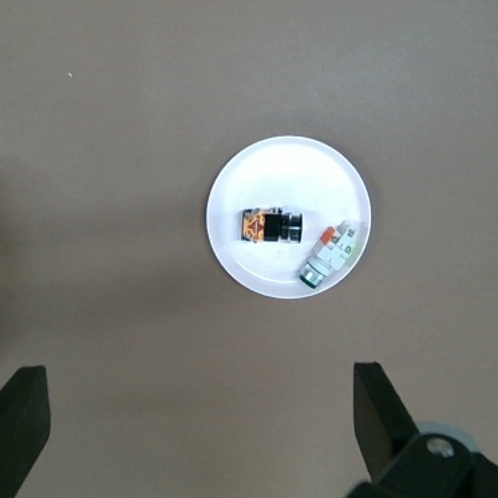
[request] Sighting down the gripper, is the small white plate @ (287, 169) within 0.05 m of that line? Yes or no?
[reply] no
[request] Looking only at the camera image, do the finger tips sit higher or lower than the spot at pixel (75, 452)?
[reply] higher
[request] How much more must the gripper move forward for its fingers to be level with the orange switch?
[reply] 0.407 m
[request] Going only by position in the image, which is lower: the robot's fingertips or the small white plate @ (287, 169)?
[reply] the robot's fingertips
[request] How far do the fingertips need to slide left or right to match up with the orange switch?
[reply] right: 0.055 m
